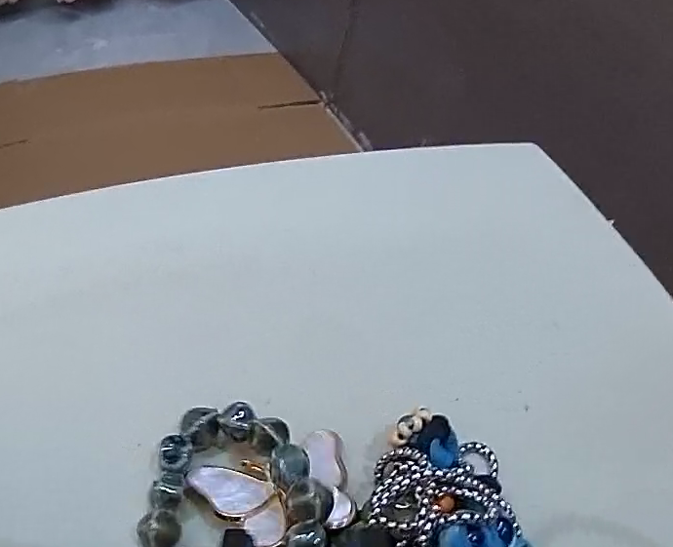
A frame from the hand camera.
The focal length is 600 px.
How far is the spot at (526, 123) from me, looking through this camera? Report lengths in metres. 0.716 m
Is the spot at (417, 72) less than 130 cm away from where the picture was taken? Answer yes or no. yes
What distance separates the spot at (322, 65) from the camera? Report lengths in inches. 44.3 in
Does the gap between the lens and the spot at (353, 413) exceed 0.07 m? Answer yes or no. yes
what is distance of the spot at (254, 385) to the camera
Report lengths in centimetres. 15.6 cm
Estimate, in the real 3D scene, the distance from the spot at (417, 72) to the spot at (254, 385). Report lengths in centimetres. 82.0 cm
